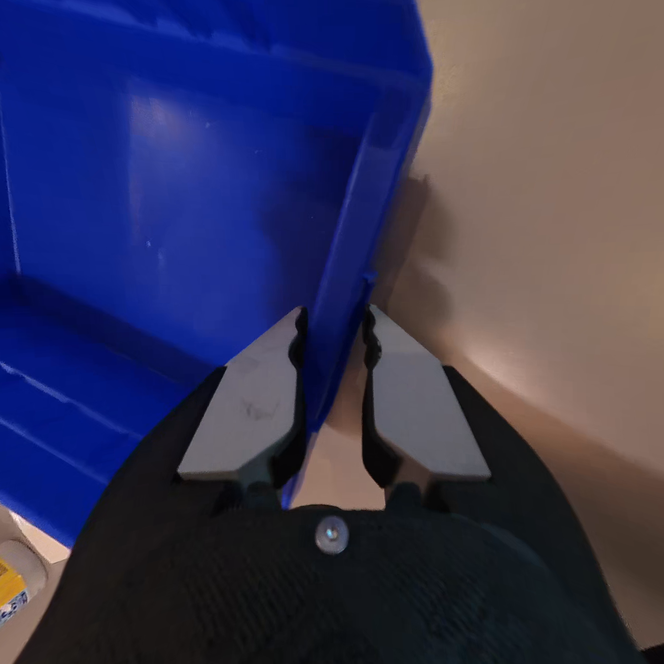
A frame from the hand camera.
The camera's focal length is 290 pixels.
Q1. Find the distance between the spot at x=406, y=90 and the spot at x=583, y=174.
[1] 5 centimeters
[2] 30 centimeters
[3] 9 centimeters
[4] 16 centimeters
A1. [3] 9 centimeters

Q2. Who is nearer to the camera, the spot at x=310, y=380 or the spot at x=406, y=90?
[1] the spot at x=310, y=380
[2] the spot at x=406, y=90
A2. [2] the spot at x=406, y=90

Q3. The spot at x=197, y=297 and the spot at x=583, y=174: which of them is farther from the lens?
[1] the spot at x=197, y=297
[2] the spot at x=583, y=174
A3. [1] the spot at x=197, y=297

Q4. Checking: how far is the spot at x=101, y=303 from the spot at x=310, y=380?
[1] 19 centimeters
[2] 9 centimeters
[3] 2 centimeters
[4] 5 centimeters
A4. [1] 19 centimeters

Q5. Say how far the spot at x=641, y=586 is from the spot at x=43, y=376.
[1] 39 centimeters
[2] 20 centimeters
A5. [1] 39 centimeters

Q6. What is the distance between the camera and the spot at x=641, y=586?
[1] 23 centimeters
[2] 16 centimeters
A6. [2] 16 centimeters

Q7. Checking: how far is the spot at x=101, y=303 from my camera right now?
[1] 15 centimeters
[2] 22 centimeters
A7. [2] 22 centimeters

